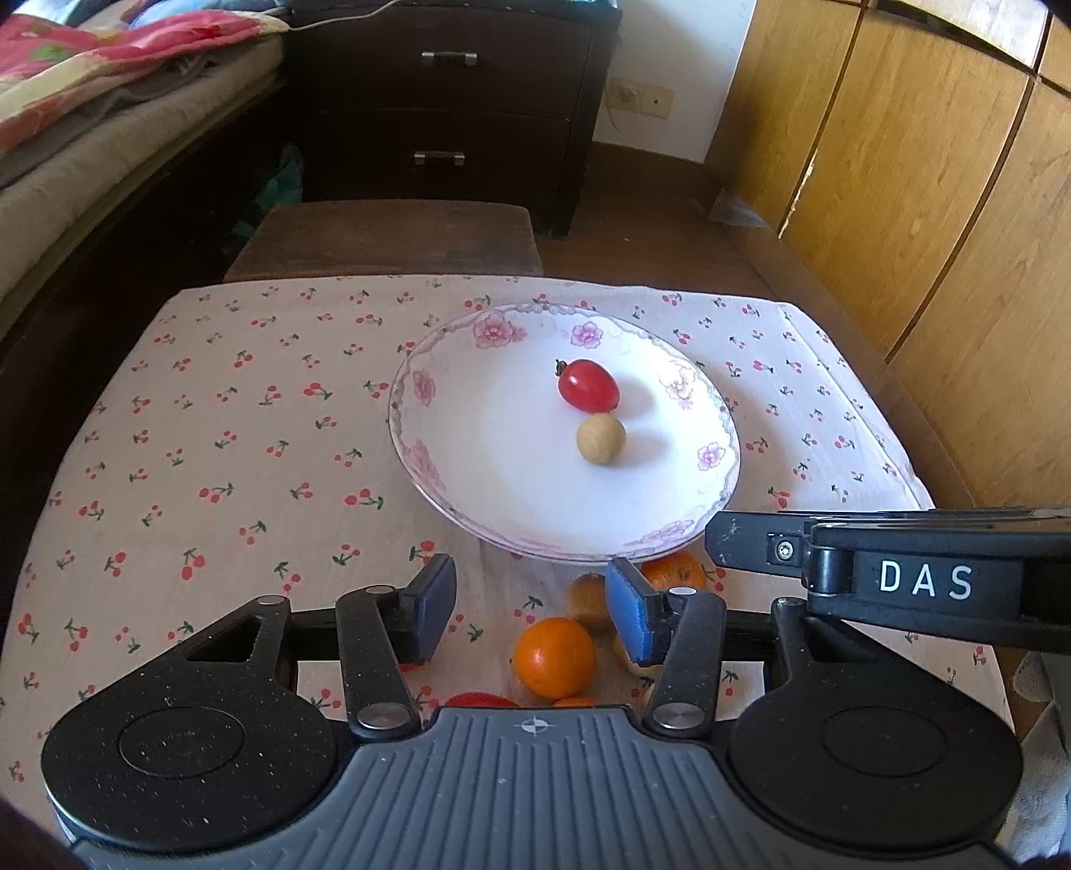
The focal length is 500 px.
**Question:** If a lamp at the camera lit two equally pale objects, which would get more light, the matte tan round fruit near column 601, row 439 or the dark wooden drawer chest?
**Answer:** The matte tan round fruit

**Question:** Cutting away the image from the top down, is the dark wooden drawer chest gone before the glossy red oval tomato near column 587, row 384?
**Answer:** Yes

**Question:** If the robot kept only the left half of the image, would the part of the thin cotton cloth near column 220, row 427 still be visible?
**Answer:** Yes

